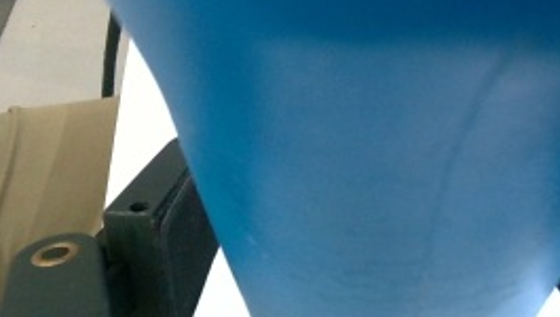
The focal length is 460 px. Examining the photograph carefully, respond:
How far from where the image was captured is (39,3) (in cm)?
154.3

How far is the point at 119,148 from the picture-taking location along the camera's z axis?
0.222 metres

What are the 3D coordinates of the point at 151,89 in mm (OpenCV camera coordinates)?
(-66, -36, 244)

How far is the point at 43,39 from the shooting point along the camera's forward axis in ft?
4.665

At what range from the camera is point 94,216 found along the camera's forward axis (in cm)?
38.0

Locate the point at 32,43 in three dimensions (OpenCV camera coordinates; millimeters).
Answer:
(-725, -344, 1412)

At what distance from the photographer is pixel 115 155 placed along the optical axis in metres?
0.220

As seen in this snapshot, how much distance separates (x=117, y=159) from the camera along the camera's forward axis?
0.218 m

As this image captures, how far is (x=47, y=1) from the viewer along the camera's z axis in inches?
61.01

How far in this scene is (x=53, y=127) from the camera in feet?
1.287

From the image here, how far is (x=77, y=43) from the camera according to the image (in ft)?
4.560

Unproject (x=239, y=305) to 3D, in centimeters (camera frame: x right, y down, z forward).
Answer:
(-1.4, 5.2, 17.0)
